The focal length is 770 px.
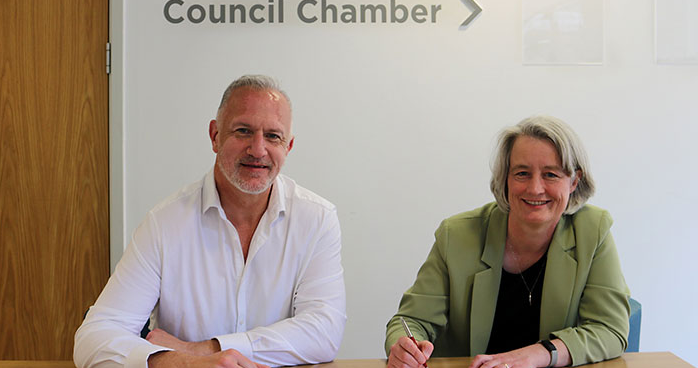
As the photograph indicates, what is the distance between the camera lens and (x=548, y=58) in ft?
12.1

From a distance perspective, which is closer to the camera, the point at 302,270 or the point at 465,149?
the point at 302,270

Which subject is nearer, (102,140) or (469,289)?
(469,289)

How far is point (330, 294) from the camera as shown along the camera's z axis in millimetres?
2314

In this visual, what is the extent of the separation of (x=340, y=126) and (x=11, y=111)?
1.52m

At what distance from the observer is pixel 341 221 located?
370 cm

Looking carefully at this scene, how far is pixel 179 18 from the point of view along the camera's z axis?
3.62 meters

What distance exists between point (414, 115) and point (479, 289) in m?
1.41

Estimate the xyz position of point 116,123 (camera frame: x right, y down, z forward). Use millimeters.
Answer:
(-1073, -279, 3615)

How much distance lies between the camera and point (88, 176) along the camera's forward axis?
365cm

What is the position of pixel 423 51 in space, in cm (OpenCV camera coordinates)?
(35, -63, 366)

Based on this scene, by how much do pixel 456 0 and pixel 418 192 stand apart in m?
0.93

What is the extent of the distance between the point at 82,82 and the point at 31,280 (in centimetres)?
95

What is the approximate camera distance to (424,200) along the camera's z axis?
146 inches

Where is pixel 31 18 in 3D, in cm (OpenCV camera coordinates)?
(-146, -76, 363)

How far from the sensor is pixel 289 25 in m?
3.64

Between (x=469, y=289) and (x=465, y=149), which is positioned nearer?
(x=469, y=289)

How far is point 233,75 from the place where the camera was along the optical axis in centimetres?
364

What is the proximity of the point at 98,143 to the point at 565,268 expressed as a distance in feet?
7.46

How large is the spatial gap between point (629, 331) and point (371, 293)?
58.4 inches

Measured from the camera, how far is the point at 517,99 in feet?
12.1
